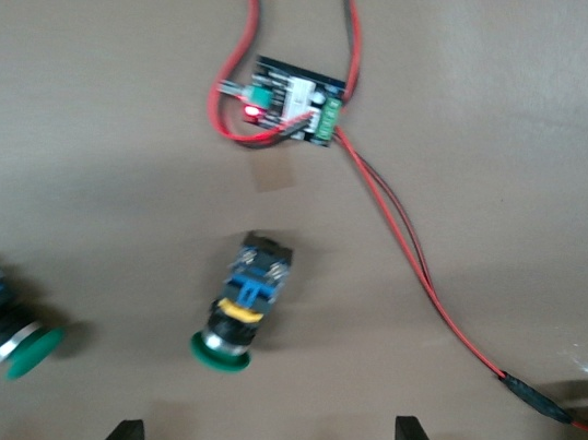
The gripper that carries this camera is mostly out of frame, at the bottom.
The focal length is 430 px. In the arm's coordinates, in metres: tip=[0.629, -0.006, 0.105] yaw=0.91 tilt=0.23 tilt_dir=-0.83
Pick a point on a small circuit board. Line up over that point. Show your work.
Small circuit board: at (285, 98)
Where the gripper would land: (290, 308)
Error right in the picture ≈ 0.001 m
Error up in the picture ≈ 0.125 m
Picture right, in the arm's axes = (cos(yaw), sin(yaw)) = (cos(0.91), sin(0.91)) = (0.614, 0.790)
Picture up, in the arm's axes = (-sin(yaw), cos(yaw)) = (-0.790, 0.614)
Move = error right × picture right + error up × picture up = 0.001 × (0.614, 0.790) + 0.125 × (-0.790, 0.614) = (-0.098, 0.078) m
New position = tip + move = (0.629, -0.006) + (-0.098, 0.078) = (0.531, 0.072) m
Distance to move = √((-0.098)² + 0.078²) = 0.125 m
Lined up before moving (within 0.02 m)? 0.125 ≥ 0.02, so no
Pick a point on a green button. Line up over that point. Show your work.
Green button: at (234, 318)
Where the gripper would land: (290, 308)
Error right in the picture ≈ -0.029 m
Error up in the picture ≈ 0.009 m (as if seen from straight overhead; perspective puts the point's pixel below the landing spot)
Picture right, in the arm's axes = (cos(yaw), sin(yaw)) = (cos(0.91), sin(0.91)) = (0.614, 0.790)
Picture up, in the arm's axes = (-sin(yaw), cos(yaw)) = (-0.790, 0.614)
Move = error right × picture right + error up × picture up = -0.029 × (0.614, 0.790) + 0.009 × (-0.790, 0.614) = (-0.025, -0.017) m
New position = tip + move = (0.629, -0.006) + (-0.025, -0.017) = (0.604, -0.023) m
Distance to move = √((-0.025)² + (-0.017)²) = 0.030 m
Lined up before moving (within 0.02 m)? 0.030 ≥ 0.02, so no
